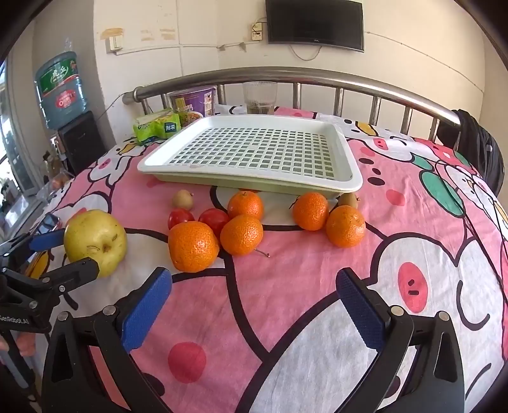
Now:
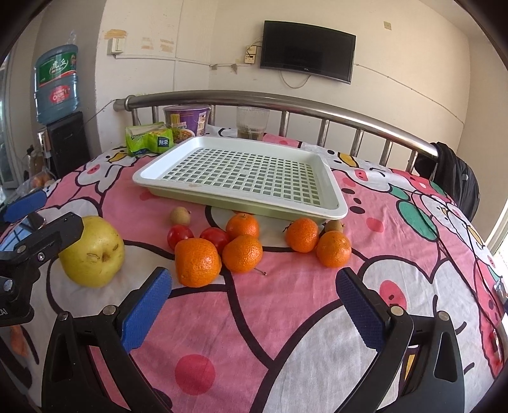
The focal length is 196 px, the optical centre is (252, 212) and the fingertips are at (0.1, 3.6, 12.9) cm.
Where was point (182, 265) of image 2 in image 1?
[174, 250]
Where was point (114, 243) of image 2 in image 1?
[113, 234]
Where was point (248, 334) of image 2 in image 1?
[244, 322]
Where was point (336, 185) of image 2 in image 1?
[350, 155]
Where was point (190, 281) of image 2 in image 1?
[183, 267]
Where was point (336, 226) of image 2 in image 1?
[350, 200]
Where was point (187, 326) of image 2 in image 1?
[183, 313]
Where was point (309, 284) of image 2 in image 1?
[317, 266]
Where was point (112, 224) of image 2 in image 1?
[113, 214]
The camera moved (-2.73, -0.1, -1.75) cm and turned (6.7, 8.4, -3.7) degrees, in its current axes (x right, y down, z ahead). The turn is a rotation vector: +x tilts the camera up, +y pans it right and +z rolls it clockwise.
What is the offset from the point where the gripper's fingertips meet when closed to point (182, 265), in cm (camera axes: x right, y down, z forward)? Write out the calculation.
In image 1: (174, 250)
Lens distortion: small
With the camera's turn undone = (174, 250) rotated by (-6.7, -8.4, 3.7) degrees = (132, 272)
Parallax in x = 132 - 182 = -50 px
Pixels from centre = 132 - 252 = -120 px
Depth = (focal length * move right - pixels from centre * move ahead) / parallax = (196 * (-2.73) - (-120) * (-1.75)) / (-50) = (-535.08 - 210) / (-50) = -745.08 / (-50) = 14.9 cm
Right of the camera: about -5.7 cm
Down from the camera: about 4.3 cm
From the fingertips = (right, down, depth) - fingertips = (-5.7, 4.3, 14.9) - (0.1, 3.6, 12.9) = (-5.8, 0.7, 2.0) cm
Between the fingers? no
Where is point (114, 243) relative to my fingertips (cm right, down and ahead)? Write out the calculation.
In image 1: (113, 234)
Lens distortion: too large to triangulate
Estimated depth: about 14.3 cm
Right of the camera: about -12.5 cm
Down from the camera: about 2.8 cm
From the fingertips = (right, down, depth) - fingertips = (-12.5, 2.8, 14.3) - (0.1, 3.6, 12.9) = (-12.6, -0.8, 1.4) cm
Between the fingers? no
